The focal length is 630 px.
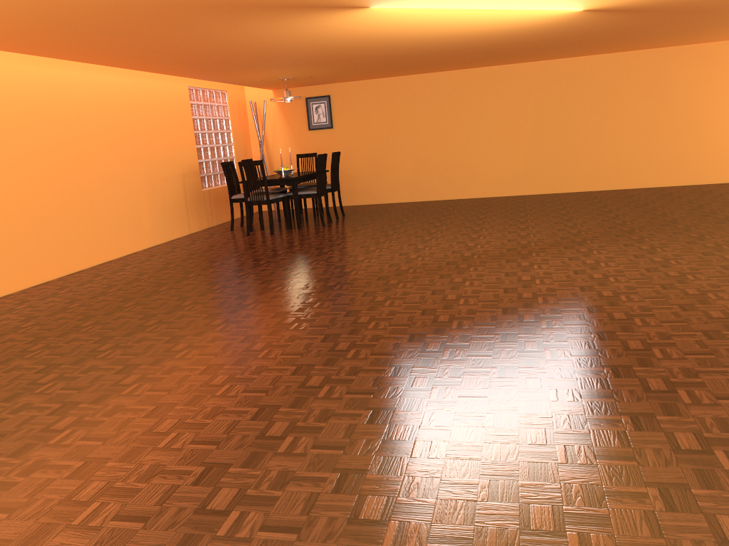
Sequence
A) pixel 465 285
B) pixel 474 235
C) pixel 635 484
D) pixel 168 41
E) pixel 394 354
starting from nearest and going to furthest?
1. pixel 635 484
2. pixel 394 354
3. pixel 465 285
4. pixel 168 41
5. pixel 474 235

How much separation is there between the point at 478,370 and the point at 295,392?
719 mm

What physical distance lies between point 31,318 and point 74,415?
1902 mm

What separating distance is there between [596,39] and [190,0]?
461 centimetres

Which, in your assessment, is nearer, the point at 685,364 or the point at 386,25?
the point at 685,364

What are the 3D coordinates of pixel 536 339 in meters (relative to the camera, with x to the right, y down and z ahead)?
(0.76, 0.29, 2.79)

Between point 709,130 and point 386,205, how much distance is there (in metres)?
4.18

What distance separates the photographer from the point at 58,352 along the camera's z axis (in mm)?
3207

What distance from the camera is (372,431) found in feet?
6.72

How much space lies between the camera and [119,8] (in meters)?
3.37

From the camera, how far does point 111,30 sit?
3.90 metres

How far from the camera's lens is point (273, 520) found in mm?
1605

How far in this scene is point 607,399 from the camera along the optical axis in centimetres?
213

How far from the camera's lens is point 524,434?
1939 millimetres

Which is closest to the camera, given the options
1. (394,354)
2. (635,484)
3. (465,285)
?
(635,484)

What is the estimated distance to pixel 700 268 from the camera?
3.79 metres

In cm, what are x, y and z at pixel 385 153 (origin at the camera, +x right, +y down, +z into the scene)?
(29, -168, 884)

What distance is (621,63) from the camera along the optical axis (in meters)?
7.92

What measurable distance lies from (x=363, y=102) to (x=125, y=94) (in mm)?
3452

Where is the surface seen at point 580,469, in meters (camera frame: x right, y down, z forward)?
(0.59, 0.54, 1.72)

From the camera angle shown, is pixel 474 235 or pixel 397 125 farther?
pixel 397 125

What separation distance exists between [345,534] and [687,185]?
313 inches

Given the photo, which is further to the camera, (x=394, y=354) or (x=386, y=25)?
(x=386, y=25)
